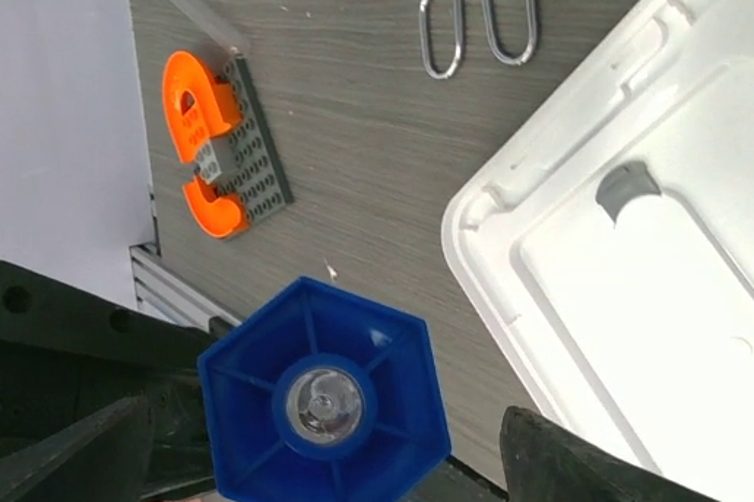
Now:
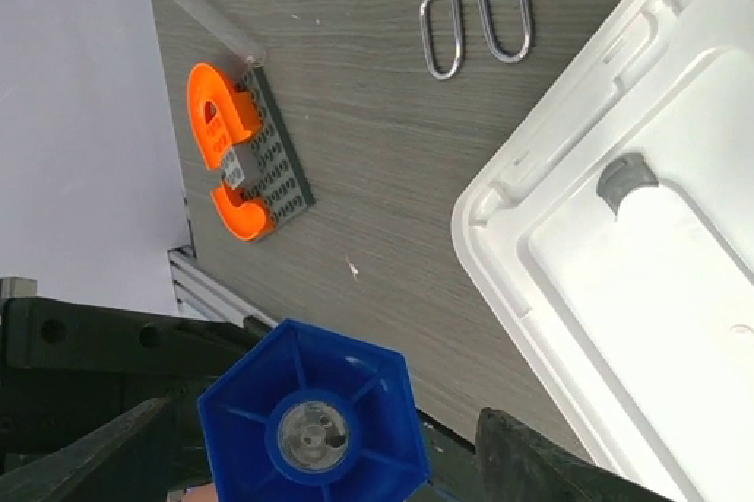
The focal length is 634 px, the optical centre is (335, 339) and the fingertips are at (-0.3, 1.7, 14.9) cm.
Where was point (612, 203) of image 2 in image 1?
[612, 210]
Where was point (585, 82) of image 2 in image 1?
[590, 87]
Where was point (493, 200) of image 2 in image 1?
[486, 204]
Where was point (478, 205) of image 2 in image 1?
[470, 208]
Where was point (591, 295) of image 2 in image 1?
[583, 303]
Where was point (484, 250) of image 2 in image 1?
[473, 254]
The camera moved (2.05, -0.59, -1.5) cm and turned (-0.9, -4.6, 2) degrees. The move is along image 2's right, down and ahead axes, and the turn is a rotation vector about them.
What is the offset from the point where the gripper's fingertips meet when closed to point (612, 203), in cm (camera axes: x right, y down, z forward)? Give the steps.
Same point in image 1: (612, 210)
Lens distortion: small
Without the rotation = (612, 210) rotated by (0.9, 4.6, -2) degrees = (671, 183)
Shift in x = 671 - 612 = 59 px
Pixels from centre = 671 - 335 = 336 px
Depth = (focal length × move right - pixels from centre × move ahead) / shift = (634 × 2.05 - 336 × (-1.5)) / 59 = (1299.7 - (-504)) / 59 = 1803.7 / 59 = 30.6 cm
Right of the camera ≈ 13.5 cm
Down from the camera ≈ -6.6 cm
Offset = (right, down, depth) - fingertips = (13.5, -6.6, 30.6) - (-0.3, 1.7, 14.9) = (13.8, -8.3, 15.7) cm
Would closing now pinch that exact spot? no
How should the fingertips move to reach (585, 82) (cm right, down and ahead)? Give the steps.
Same point in image 1: (590, 87)
Lens distortion: small
Without the rotation = (590, 87) rotated by (0.9, 4.6, -2) degrees = (644, 56)
Shift in x = 644 - 585 = 59 px
Pixels from centre = 644 - 335 = 309 px
Depth = (focal length × move right - pixels from centre × move ahead) / shift = (634 × 2.05 - 309 × (-1.5)) / 59 = (1299.7 - (-463.5)) / 59 = 1763.2 / 59 = 29.9 cm
Right of the camera ≈ 11.9 cm
Down from the camera ≈ -12.2 cm
Offset = (right, down, depth) - fingertips = (11.9, -12.2, 29.9) - (-0.3, 1.7, 14.9) = (12.2, -13.9, 15.0) cm
Would closing now pinch that exact spot? no
